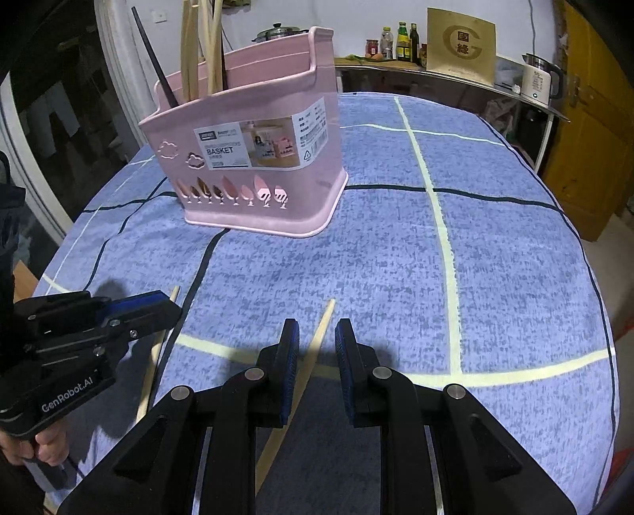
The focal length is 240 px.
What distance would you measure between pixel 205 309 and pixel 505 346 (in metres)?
0.18

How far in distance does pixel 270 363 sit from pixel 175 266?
5.27 inches

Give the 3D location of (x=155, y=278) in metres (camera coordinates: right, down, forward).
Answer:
(-0.131, 0.010, 0.169)

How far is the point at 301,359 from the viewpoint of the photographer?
4.68 inches

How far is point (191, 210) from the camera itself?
0.664 feet

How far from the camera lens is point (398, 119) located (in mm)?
304

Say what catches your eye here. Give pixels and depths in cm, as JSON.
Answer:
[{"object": "blue tablecloth", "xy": [495, 277], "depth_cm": 12.7}]

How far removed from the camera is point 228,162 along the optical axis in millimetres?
144

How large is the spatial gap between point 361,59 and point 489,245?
1.07 meters

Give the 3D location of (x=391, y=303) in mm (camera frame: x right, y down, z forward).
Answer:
(43, 21, 131)

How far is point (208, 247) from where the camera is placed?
179 millimetres

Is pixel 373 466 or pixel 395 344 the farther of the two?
pixel 395 344

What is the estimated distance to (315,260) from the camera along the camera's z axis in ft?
0.52

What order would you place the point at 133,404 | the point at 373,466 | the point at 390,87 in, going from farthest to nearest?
the point at 390,87 → the point at 133,404 → the point at 373,466

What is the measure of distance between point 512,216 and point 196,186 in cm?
26.9

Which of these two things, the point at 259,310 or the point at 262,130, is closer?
the point at 262,130

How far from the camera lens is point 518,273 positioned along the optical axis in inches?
4.93

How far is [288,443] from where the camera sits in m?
0.09
